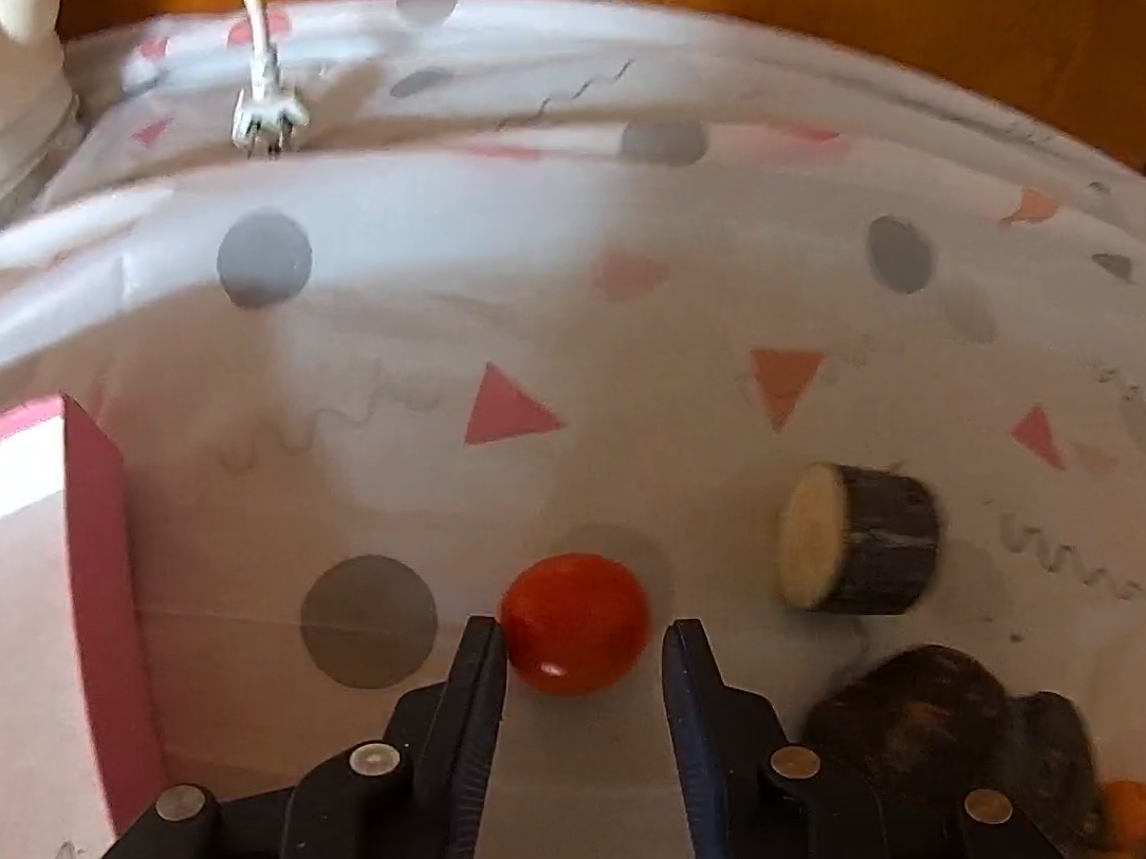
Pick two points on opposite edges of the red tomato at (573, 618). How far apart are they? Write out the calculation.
Actual size ≈ 2.8 cm
Endpoints: (557, 555), (593, 690)
Size in pixels = √((593 - 557)² + (690 - 555)²) = 140 px
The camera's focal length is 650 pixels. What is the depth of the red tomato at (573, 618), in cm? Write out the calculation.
Depth = focal length × actual size / size in pixels = 650 × 2.8 / 140 = 13.0 cm
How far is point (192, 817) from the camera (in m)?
0.06
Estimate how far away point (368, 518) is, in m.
0.15
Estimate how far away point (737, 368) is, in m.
0.18
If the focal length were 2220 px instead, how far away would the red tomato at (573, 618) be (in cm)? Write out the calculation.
Depth = focal length × actual size / size in pixels = 2220 × 2.8 / 140 = 44.4 cm
